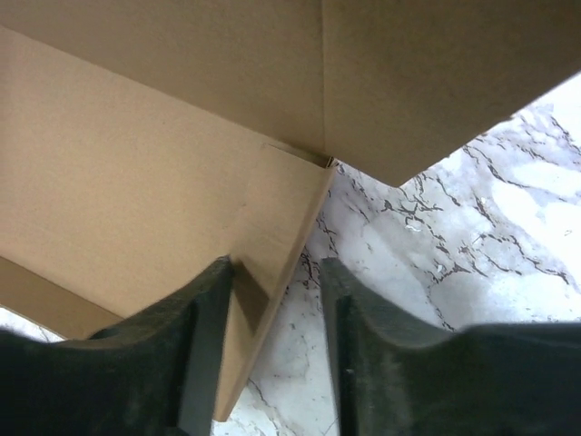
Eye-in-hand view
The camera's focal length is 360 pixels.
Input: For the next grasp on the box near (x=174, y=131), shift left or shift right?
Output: left
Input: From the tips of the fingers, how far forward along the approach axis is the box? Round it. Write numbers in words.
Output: seven centimetres
